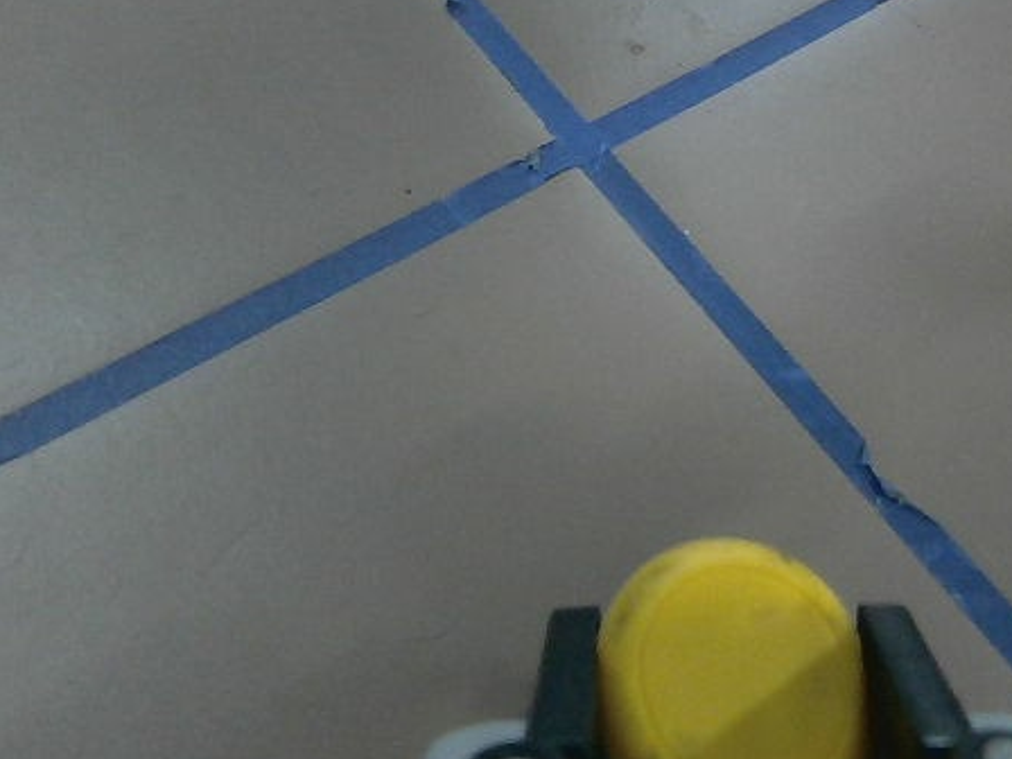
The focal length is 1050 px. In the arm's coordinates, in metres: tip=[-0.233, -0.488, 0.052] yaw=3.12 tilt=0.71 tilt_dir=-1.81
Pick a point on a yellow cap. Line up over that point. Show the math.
Yellow cap: at (733, 714)
Spot straight below the gripper: (727, 674)
Error right in the picture ~ -0.007 m
Error up in the picture ~ -0.012 m
Picture right, in the arm's axes = (cos(yaw), sin(yaw)) = (cos(3.12), sin(3.12)) = (-1.000, 0.022)
Picture up, in the arm's axes = (-sin(yaw), cos(yaw)) = (-0.022, -1.000)
Move = error right * picture right + error up * picture up = -0.007 * (-1.000, 0.022) + (-0.012) * (-0.022, -1.000) = (0.007, 0.012) m
New position = tip + move = (-0.233, -0.488) + (0.007, 0.012) = (-0.226, -0.476) m
Length of the move = sqrt(0.007**2 + 0.012**2) = 0.014 m
Already lined up (within 0.02 m)? 0.014 < 0.02, so yes
